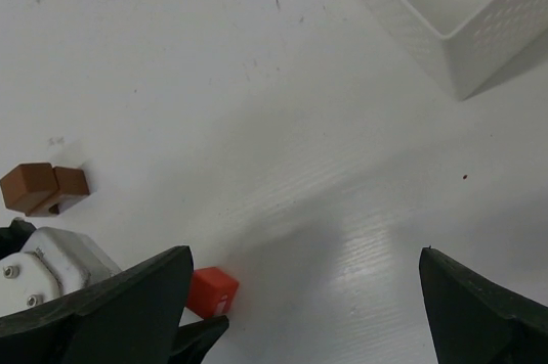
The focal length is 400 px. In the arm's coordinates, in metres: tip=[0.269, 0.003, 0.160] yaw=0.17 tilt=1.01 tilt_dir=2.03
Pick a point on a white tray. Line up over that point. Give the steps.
White tray: pixel (452, 1)
Spot straight below the gripper: (397, 247)
Offset right in the picture ≈ 0.040 m
Offset up in the picture ≈ 0.169 m
Picture right, in the arm's axes = (cos(yaw), sin(yaw)) = (cos(0.17), sin(0.17)) = (0.986, 0.169)
Picture up, in the arm's axes = (-sin(yaw), cos(yaw)) = (-0.169, 0.986)
Move = offset right · picture right + offset up · picture up = 0.040 · (0.986, 0.169) + 0.169 · (-0.169, 0.986) = (0.011, 0.173) m
Goal = tip + move = (0.269, 0.003) + (0.011, 0.173) = (0.280, 0.176) m
Distance to move = √(0.011² + 0.173²) = 0.173 m
Lined up before the move (within 0.02 m)? 0.173 ≥ 0.02, so no
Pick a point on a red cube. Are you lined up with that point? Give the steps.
Red cube: pixel (213, 289)
Spot straight below the gripper: (397, 247)
Offset right in the picture ≈ -0.135 m
Offset up in the picture ≈ -0.034 m
Picture right, in the arm's axes = (cos(yaw), sin(yaw)) = (cos(0.17), sin(0.17)) = (0.986, 0.169)
Picture up, in the arm's axes = (-sin(yaw), cos(yaw)) = (-0.169, 0.986)
Move = offset right · picture right + offset up · picture up = -0.135 · (0.986, 0.169) + (-0.034) · (-0.169, 0.986) = (-0.127, -0.056) m
Goal = tip + move = (0.269, 0.003) + (-0.127, -0.056) = (0.142, -0.053) m
Distance to move = √((-0.127)² + (-0.056)²) = 0.139 m
Lined up (within 0.02 m)? 0.139 ≥ 0.02, so no
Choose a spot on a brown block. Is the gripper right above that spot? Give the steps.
Brown block: pixel (29, 183)
Spot straight below the gripper: (397, 247)
Offset right in the picture ≈ -0.323 m
Offset up in the picture ≈ 0.053 m
Picture right, in the arm's axes = (cos(yaw), sin(yaw)) = (cos(0.17), sin(0.17)) = (0.986, 0.169)
Picture up, in the arm's axes = (-sin(yaw), cos(yaw)) = (-0.169, 0.986)
Move = offset right · picture right + offset up · picture up = -0.323 · (0.986, 0.169) + 0.053 · (-0.169, 0.986) = (-0.327, -0.002) m
Goal = tip + move = (0.269, 0.003) + (-0.327, -0.002) = (-0.058, 0.001) m
Distance to move = √((-0.327)² + (-0.002)²) = 0.327 m
Lined up (within 0.02 m)? 0.327 ≥ 0.02, so no
